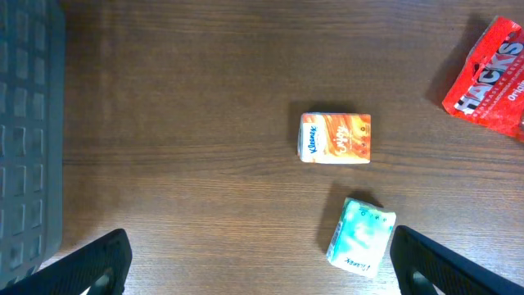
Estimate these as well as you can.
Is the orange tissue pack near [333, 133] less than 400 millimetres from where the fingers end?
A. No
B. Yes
B

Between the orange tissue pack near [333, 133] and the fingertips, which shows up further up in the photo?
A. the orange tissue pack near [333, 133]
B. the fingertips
A

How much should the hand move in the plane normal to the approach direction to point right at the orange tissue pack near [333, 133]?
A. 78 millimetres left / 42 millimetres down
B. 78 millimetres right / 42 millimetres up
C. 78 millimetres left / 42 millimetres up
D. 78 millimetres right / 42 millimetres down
D

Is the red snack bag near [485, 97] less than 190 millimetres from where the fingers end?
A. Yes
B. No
B

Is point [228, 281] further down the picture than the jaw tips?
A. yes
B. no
A

